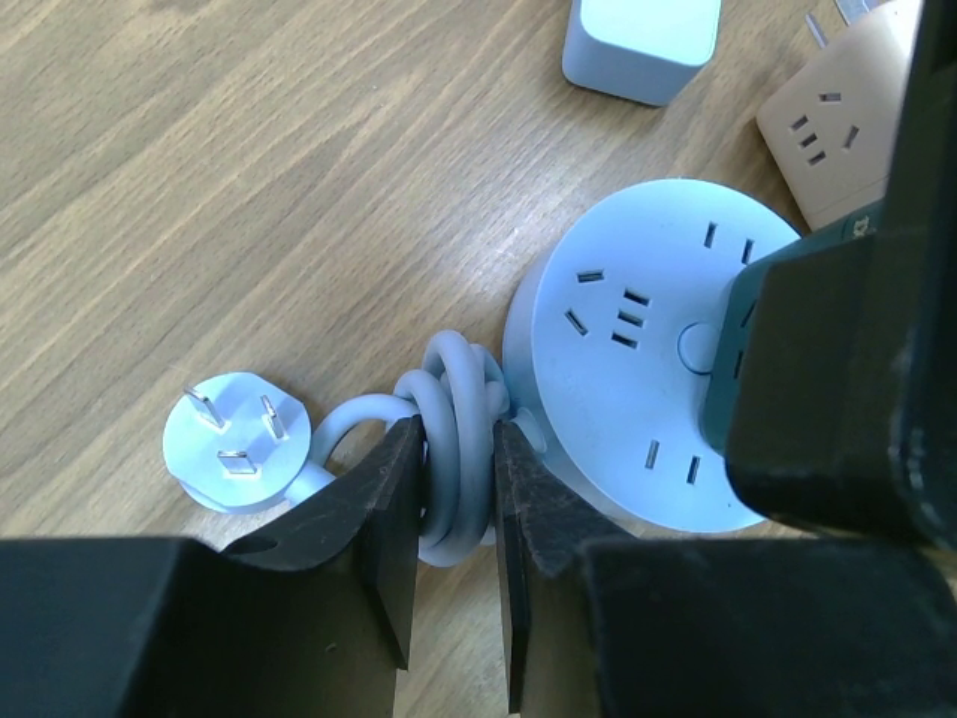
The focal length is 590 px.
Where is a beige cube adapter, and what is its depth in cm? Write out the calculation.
Pixel: (829, 123)
Opposite edges: (807, 220), (846, 28)
Size in pixels = sqrt((846 - 807)**2 + (220 - 28)**2) = 196 px
True size ~ 5.8 cm
Depth = focal length * true size / size in pixels = 590 * 5.8 / 196 = 17.5 cm
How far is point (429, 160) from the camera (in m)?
0.19
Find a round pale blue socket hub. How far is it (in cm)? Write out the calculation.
Pixel: (616, 314)
Opposite edges: (620, 516), (665, 179)
Size in pixels = sqrt((665 - 620)**2 + (516 - 179)**2) = 340 px
True size ~ 9.4 cm
Depth = focal length * true size / size in pixels = 590 * 9.4 / 340 = 16.3 cm
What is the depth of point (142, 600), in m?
0.04
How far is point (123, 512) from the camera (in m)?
0.17
